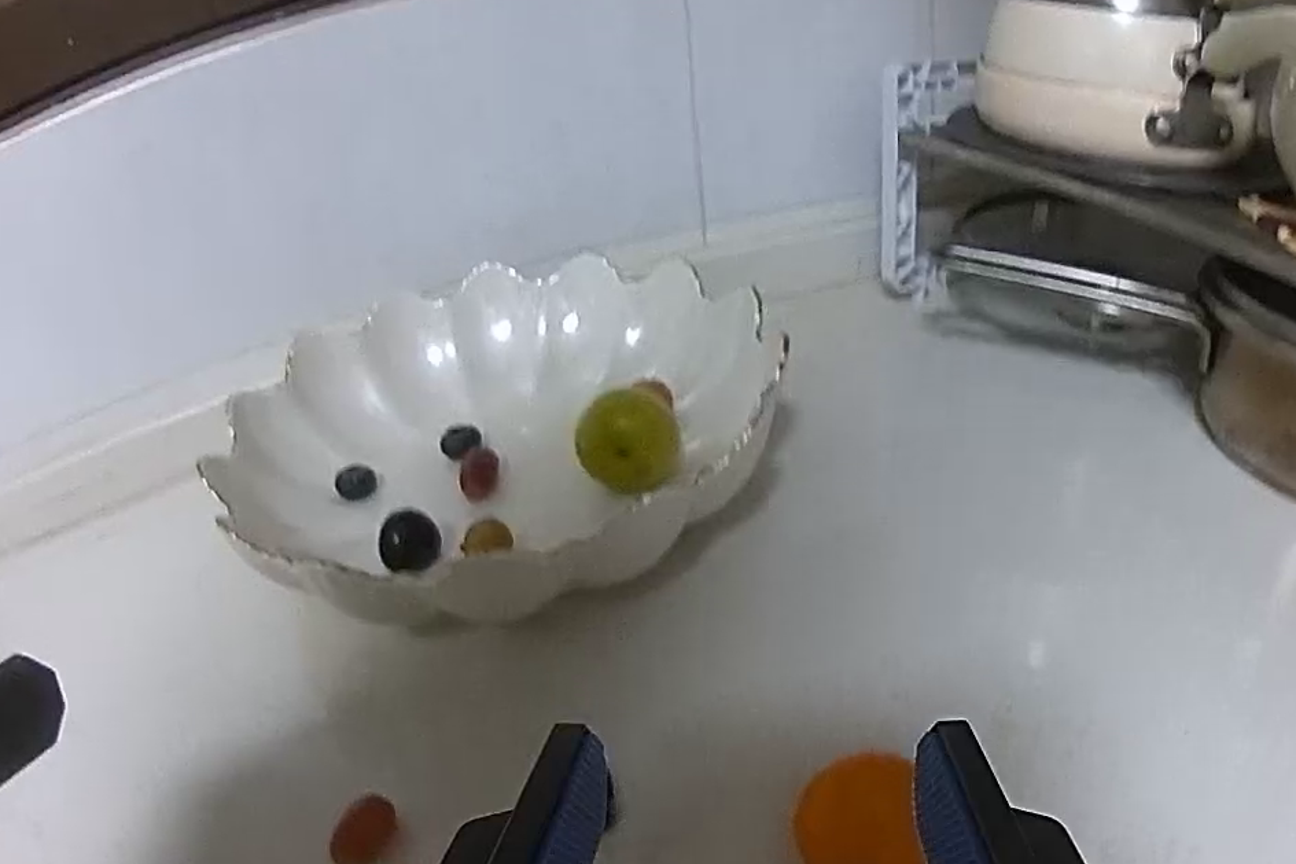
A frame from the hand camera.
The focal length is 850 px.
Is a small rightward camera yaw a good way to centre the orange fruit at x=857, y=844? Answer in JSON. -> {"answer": "yes"}
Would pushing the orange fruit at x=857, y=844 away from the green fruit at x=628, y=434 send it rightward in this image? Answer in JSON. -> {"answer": "yes"}
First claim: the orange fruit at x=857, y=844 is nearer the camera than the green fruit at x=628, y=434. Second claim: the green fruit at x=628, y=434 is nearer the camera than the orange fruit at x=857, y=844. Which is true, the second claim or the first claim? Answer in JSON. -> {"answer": "the first claim"}
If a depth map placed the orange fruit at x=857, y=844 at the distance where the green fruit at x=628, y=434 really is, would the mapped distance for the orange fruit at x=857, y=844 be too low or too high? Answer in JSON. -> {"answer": "too high"}
